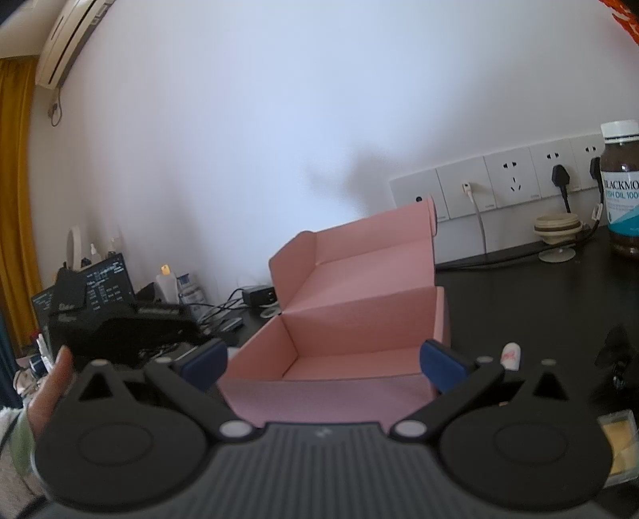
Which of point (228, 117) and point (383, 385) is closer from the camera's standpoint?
point (383, 385)

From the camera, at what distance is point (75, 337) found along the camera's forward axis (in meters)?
0.165

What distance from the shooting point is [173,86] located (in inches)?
22.84

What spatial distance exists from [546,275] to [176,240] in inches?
32.19

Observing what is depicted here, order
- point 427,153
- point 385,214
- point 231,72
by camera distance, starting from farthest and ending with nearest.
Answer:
point 231,72 → point 427,153 → point 385,214

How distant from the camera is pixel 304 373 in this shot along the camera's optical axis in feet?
0.957

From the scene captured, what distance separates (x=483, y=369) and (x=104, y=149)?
117.7cm

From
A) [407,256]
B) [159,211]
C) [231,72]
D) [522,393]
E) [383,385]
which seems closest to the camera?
[522,393]

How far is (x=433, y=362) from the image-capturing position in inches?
4.44

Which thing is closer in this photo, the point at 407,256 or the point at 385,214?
the point at 407,256

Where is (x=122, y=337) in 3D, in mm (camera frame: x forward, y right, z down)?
(190, -157, 51)

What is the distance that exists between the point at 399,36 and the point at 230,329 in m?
0.593

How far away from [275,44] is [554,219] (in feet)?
1.971

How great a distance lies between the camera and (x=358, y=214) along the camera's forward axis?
0.521 metres

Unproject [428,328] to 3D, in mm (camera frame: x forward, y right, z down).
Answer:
(258, 98, 51)

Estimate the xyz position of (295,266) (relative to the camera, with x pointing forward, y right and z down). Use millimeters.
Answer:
(347, -32, -8)

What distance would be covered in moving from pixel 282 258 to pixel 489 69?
0.448 m

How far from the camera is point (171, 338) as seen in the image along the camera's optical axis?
216 millimetres

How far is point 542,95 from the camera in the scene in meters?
0.313

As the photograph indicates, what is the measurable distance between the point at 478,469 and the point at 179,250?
82.9cm

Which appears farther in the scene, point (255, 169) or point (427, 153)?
point (255, 169)

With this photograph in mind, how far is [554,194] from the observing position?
0.357 m

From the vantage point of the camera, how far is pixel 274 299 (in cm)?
57.1
